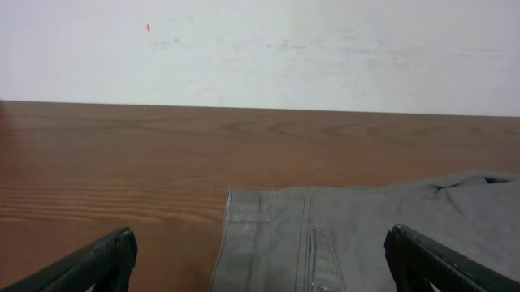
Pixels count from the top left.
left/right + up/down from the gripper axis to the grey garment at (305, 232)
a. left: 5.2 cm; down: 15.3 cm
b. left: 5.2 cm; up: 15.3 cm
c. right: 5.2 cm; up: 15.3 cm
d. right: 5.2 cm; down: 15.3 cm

d

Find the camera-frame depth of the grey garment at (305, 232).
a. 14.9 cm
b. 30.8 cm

b

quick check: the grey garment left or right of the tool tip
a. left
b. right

b

